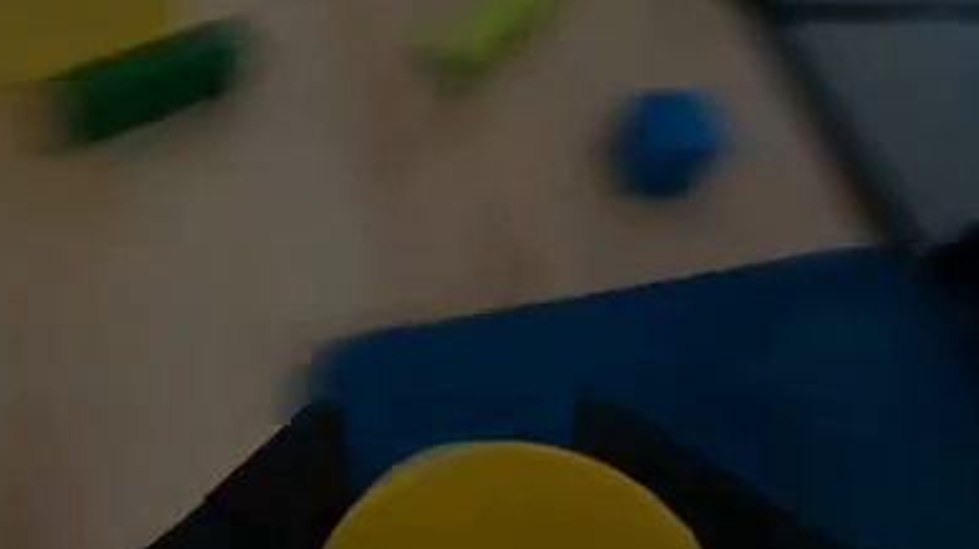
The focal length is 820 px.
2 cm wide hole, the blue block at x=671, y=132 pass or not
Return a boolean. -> false
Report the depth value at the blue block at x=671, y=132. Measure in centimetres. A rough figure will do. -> roughly 30 cm
